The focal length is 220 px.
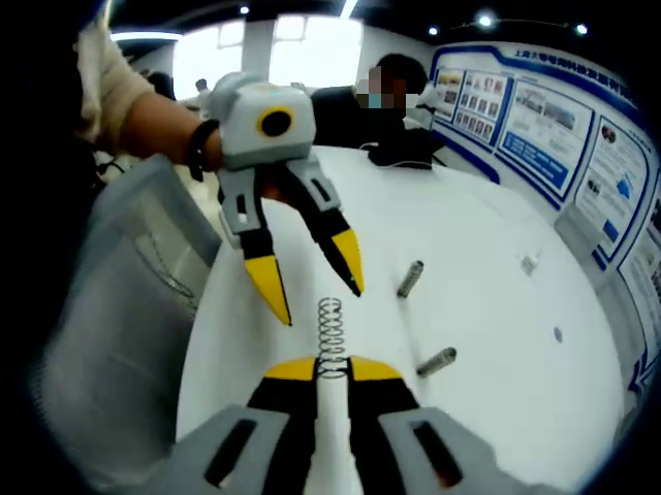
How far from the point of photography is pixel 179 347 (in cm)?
21.5

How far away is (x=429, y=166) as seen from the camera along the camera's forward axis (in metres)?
0.627

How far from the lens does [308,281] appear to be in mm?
263

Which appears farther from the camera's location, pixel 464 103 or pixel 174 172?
pixel 464 103

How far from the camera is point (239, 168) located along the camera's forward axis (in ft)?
0.543

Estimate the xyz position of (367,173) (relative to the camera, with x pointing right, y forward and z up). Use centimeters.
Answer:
(8.5, 52.1, 20.8)

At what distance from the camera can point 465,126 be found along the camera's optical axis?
240.8cm

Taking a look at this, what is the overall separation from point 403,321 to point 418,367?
60 millimetres

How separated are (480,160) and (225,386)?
3.277 meters

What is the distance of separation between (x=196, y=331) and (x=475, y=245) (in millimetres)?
476

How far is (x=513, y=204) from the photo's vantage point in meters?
0.619

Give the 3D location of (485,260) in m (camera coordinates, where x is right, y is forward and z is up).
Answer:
(0.288, 0.340, -0.009)

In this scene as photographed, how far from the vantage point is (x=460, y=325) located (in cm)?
23.8

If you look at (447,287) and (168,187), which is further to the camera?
(447,287)

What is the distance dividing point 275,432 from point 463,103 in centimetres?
388.6

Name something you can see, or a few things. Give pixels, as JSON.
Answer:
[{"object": "posters", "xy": [577, 144]}, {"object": "spring", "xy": [332, 329]}]

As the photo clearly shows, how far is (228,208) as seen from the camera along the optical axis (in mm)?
152

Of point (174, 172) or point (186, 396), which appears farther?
point (174, 172)
